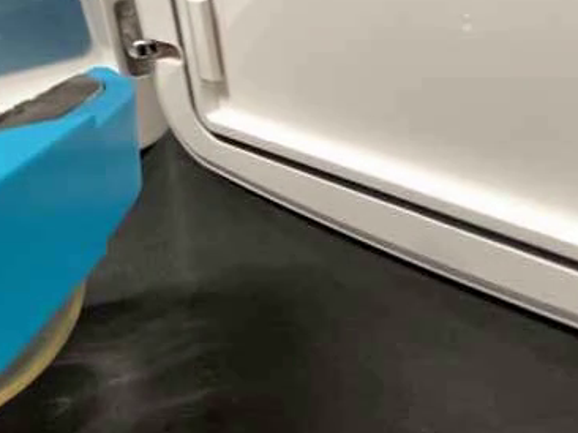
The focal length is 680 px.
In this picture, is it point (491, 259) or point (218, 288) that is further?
point (218, 288)

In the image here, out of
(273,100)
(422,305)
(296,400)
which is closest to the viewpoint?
(296,400)

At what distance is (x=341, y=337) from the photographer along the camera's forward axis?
0.736ft

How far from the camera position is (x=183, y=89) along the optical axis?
0.939 feet

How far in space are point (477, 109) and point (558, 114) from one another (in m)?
0.023

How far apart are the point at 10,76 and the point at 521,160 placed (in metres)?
0.280

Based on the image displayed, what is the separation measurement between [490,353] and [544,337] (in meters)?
0.017

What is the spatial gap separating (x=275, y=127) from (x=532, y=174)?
10.1cm

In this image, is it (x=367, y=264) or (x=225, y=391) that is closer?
(x=225, y=391)

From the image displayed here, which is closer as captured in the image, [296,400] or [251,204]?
[296,400]

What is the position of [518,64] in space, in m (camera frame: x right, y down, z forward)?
(0.060, -0.040, 0.183)

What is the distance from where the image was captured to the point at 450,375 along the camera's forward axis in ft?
0.683

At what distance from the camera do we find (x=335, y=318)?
232 mm

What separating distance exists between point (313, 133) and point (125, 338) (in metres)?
0.098

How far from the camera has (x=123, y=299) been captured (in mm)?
250

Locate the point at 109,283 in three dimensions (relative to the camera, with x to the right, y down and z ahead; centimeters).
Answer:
(-6.8, 2.5, 25.8)

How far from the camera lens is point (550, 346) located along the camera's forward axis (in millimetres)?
213

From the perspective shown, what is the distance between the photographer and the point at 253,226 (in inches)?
10.88

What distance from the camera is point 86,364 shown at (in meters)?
0.227

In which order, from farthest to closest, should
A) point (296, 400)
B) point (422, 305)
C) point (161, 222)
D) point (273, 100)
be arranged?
point (161, 222) > point (273, 100) > point (422, 305) > point (296, 400)

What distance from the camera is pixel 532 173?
0.196 meters

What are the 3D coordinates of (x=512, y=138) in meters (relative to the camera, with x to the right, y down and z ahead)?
(0.062, -0.022, 0.195)

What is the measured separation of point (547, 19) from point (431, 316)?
9.9 centimetres
